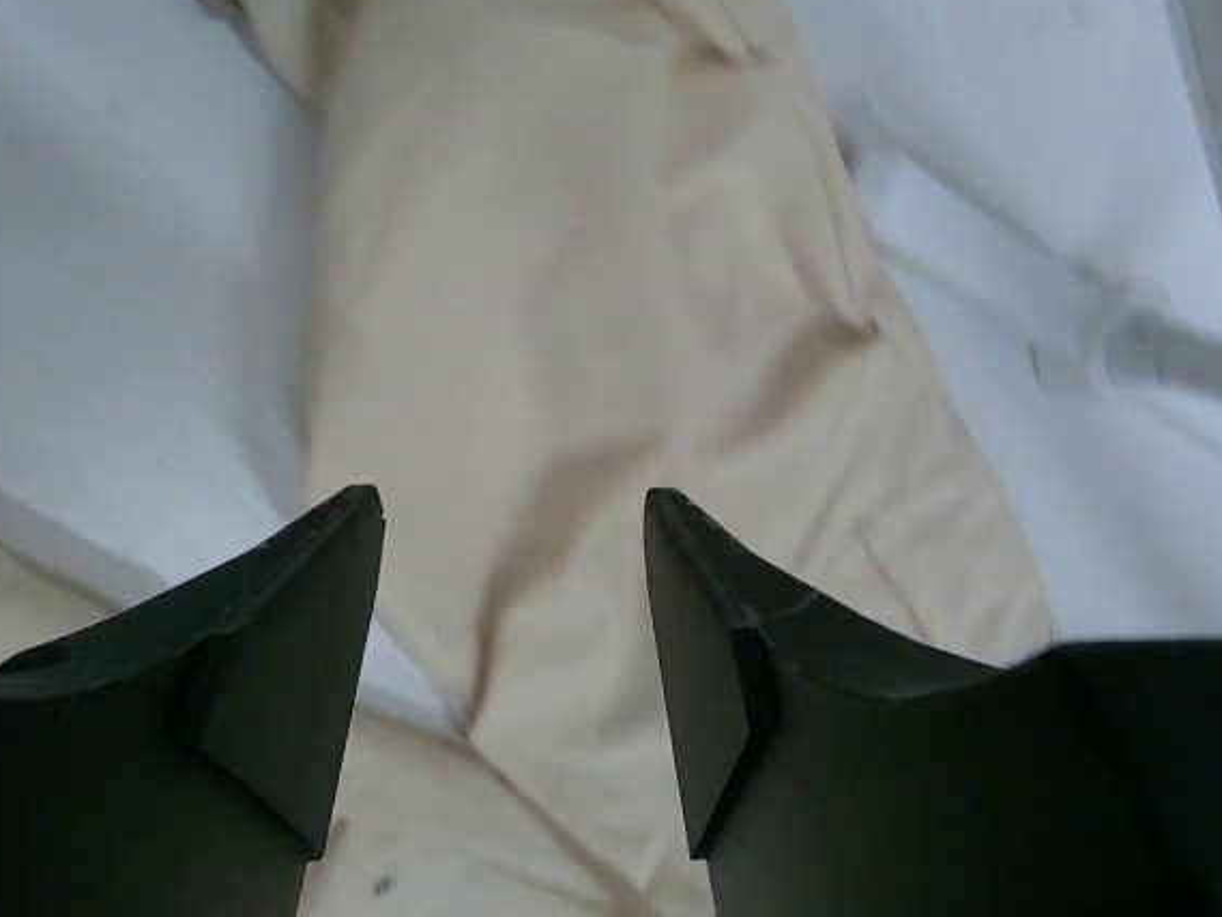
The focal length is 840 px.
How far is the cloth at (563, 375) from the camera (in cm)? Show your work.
True size ~ 22.3 cm
Edges: (312, 488), (867, 239)
Size in the image = sqrt((867 - 312)**2 + (488 - 239)**2) = 608 px
Depth = focal length * true size / size in the image = 840 * 22.3 / 608 = 30.8 cm
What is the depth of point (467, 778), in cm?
31.3
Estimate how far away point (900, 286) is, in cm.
34.1
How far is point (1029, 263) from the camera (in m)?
0.343
